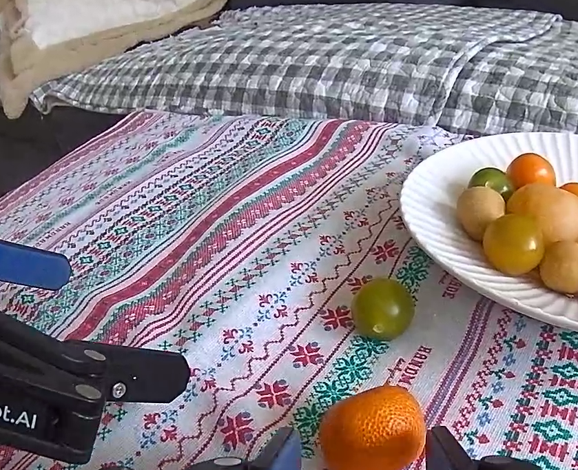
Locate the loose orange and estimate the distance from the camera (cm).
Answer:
(374, 434), 14.9 cm

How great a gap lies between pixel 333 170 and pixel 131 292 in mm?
179

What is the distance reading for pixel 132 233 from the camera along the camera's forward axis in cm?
35.7

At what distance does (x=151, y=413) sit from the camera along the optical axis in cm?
20.6

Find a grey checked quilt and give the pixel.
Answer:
(367, 58)

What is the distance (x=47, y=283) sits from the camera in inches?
8.88

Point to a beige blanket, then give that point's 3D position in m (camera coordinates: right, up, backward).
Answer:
(78, 3), at (-0.531, 0.584, -1.105)

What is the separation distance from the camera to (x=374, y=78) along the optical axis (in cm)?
46.0

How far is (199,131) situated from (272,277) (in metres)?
0.289

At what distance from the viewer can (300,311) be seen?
0.848ft

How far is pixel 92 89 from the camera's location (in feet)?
2.500

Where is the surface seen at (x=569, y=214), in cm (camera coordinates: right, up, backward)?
(13.5, 1.4, -22.3)

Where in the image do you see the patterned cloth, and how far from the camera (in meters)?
(202, 238), 0.328 meters

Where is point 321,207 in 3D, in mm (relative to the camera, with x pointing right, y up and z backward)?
(21, 18, -341)

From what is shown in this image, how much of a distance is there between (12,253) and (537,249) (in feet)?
0.788

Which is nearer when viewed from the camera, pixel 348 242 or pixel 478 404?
pixel 478 404

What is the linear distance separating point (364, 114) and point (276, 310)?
0.863ft

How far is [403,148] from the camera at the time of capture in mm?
391

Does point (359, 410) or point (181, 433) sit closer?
point (359, 410)

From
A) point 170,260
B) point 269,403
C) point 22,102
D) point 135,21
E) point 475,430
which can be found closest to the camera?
point 475,430

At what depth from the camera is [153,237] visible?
1.147ft
